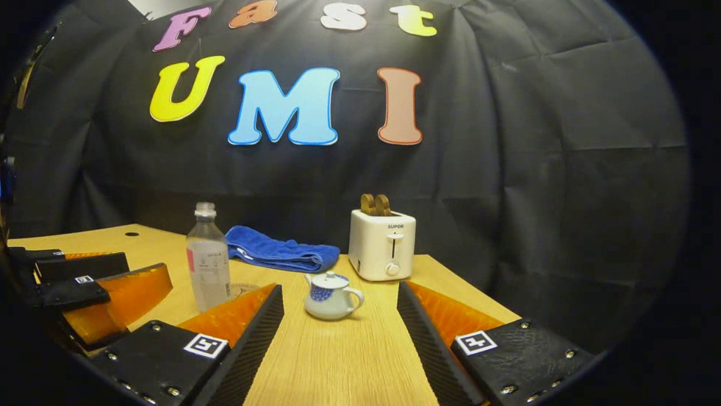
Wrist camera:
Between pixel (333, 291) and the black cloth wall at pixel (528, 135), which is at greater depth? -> The black cloth wall at pixel (528, 135)
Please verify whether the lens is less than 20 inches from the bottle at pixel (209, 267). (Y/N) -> Y
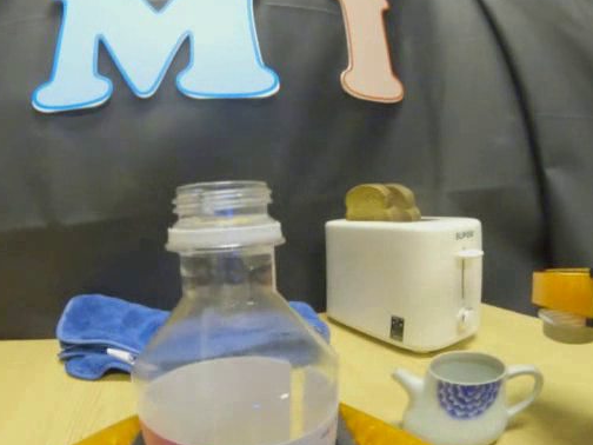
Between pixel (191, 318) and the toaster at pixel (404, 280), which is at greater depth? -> The toaster at pixel (404, 280)
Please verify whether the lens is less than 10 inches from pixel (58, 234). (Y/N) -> N
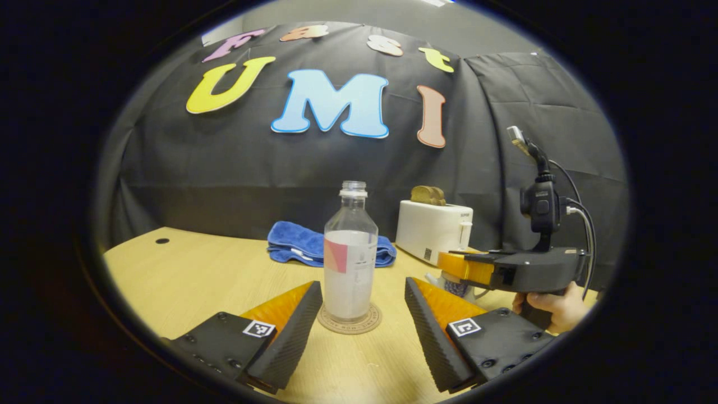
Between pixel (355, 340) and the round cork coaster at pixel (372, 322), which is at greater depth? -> The round cork coaster at pixel (372, 322)
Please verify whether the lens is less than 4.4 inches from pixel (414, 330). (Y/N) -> N
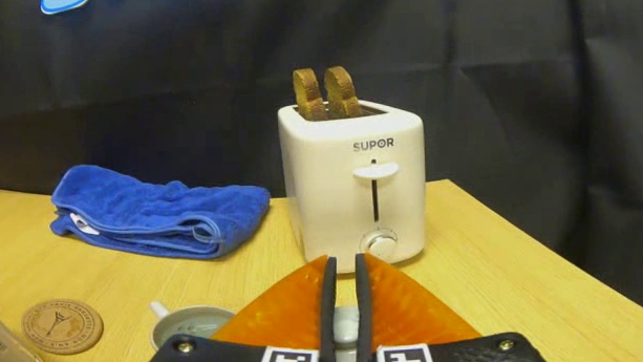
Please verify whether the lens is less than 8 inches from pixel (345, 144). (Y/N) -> N
